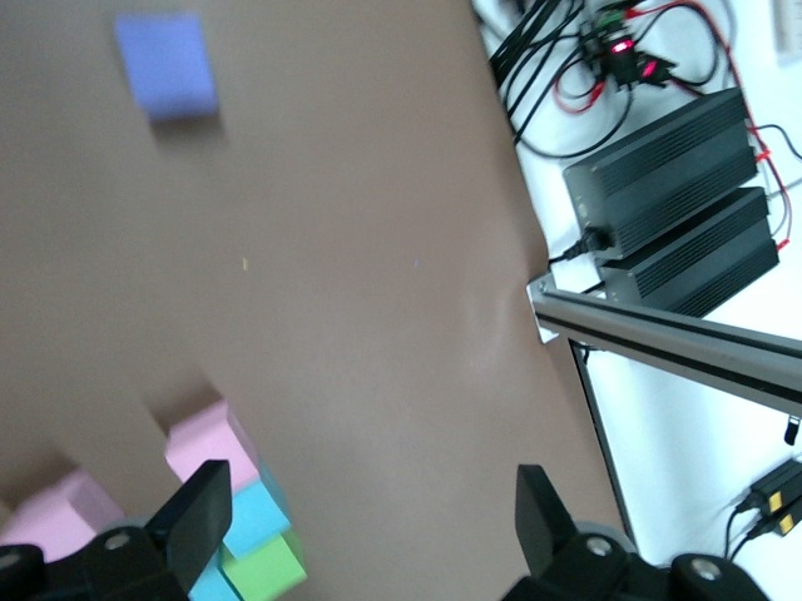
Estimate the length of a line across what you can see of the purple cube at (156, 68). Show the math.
Actual size ≈ 6.1 cm
Edges: (126, 76), (206, 56)
Size in pixels = √((206 - 126)² + (76 - 56)²) = 82 px
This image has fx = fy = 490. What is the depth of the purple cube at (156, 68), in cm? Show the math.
Distance = focal length · actual size / size in pixels = 490 · 6.1 / 82 = 36.5 cm
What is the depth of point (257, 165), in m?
0.459
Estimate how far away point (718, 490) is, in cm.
74.6
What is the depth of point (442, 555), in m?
0.609
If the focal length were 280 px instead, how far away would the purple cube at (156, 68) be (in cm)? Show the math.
Distance = focal length · actual size / size in pixels = 280 · 6.1 / 82 = 20.8 cm
